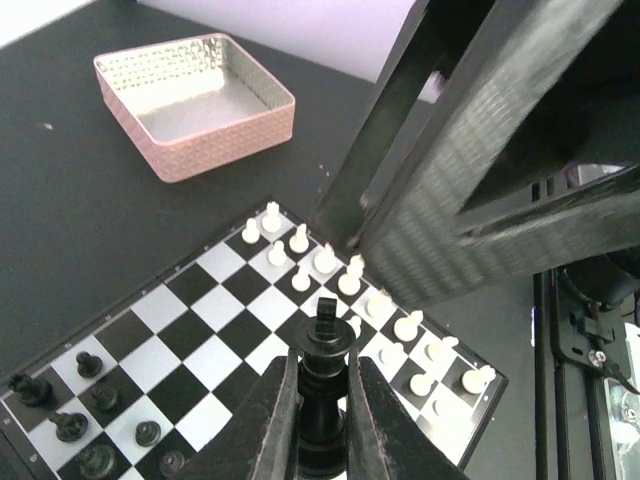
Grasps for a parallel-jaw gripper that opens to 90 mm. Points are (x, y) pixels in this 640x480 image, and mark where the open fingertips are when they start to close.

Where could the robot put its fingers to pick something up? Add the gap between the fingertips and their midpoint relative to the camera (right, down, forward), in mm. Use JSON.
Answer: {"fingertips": [[467, 358], [485, 397]], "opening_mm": 33, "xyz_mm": [128, 111, 323]}

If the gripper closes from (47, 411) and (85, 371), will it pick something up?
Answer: No

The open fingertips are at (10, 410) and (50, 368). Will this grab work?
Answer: Yes

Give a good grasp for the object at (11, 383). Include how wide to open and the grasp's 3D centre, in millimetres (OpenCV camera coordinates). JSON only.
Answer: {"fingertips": [[4, 385], [59, 392]], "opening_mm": 34, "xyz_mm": [-191, 96, 256]}

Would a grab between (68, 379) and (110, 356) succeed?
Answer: Yes

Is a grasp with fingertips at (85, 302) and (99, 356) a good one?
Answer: No

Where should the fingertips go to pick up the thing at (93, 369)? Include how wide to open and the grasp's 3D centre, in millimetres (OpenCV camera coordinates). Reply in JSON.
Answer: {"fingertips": [[75, 388], [103, 344]], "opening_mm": 33, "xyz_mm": [-162, 86, 272]}

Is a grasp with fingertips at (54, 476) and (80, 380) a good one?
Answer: Yes

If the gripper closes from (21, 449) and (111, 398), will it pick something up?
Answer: Yes

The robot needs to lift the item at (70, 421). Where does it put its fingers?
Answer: [[46, 455], [93, 399]]

